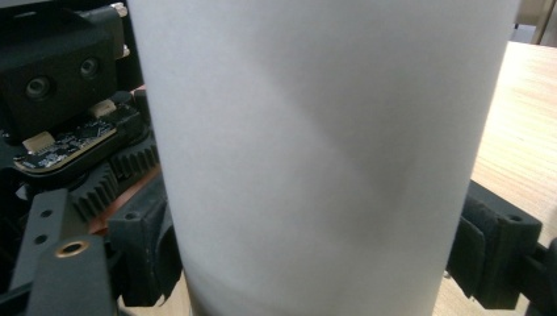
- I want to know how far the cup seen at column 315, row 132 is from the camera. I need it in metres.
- about 0.041 m
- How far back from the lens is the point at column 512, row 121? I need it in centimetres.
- about 28.4 cm
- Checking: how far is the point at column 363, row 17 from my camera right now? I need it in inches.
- about 1.4 in
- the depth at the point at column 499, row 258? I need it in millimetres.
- about 66 mm
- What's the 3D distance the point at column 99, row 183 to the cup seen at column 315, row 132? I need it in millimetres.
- about 98 mm
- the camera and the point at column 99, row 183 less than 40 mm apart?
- no
